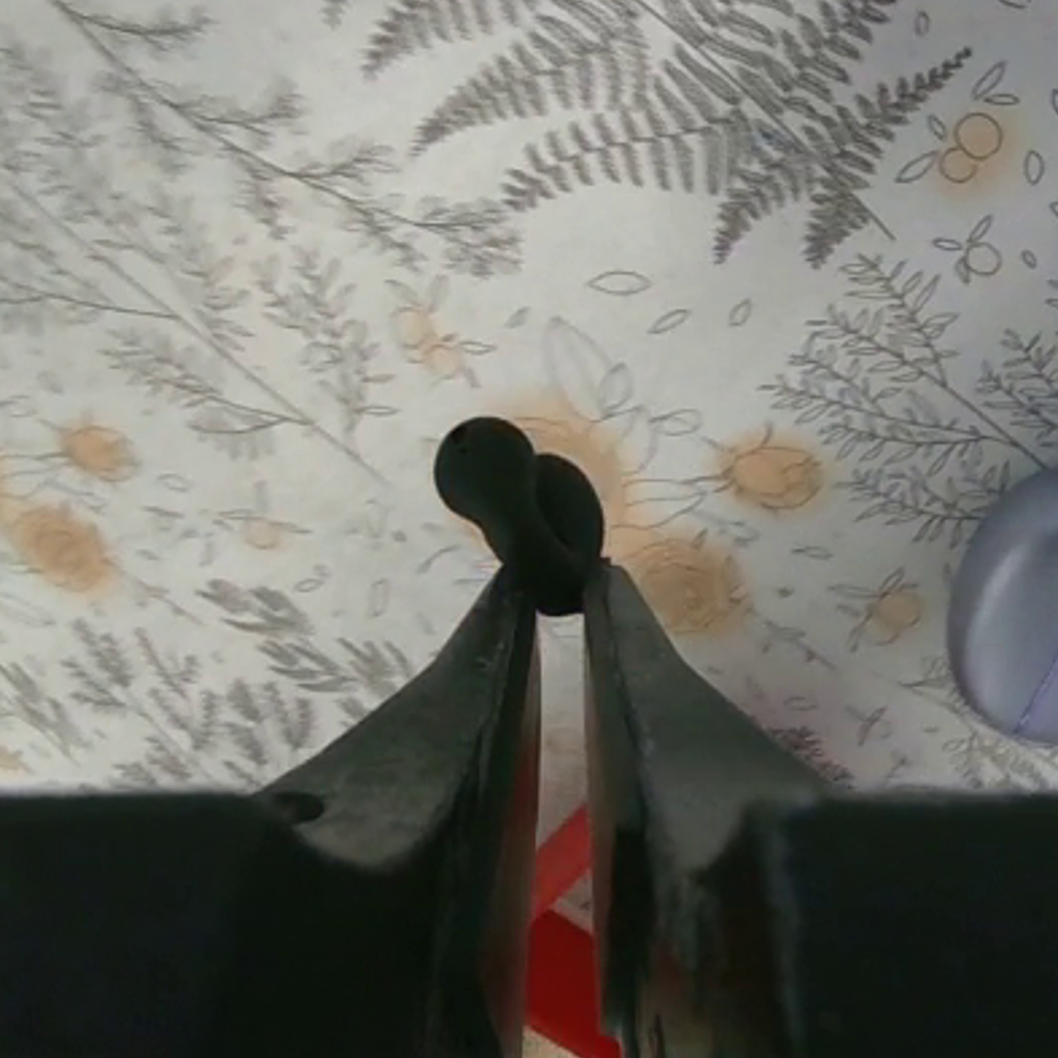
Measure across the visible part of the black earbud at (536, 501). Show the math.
Physical size ~ 1.4 cm
Endpoints: (489, 543), (576, 467)
Size in pixels = sqrt((576 - 489)**2 + (543 - 467)**2) = 116 px
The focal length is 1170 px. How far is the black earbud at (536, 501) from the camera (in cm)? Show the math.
Depth = focal length * physical size / size in pixels = 1170 * 1.4 / 116 = 14.1 cm
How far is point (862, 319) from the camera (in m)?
0.239
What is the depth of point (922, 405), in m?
0.244
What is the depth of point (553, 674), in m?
0.302
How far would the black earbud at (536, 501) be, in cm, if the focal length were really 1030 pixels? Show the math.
Depth = focal length * physical size / size in pixels = 1030 * 1.4 / 116 = 12.4 cm
